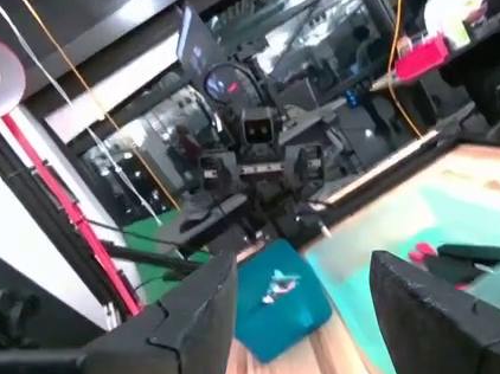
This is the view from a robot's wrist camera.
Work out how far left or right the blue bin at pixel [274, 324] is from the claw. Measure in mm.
left: 6

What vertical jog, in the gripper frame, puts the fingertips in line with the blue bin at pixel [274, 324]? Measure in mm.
down: 245

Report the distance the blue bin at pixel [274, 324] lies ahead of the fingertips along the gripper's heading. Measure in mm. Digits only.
283

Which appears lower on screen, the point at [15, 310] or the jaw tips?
the point at [15, 310]

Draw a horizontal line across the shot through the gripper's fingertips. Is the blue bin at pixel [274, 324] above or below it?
below

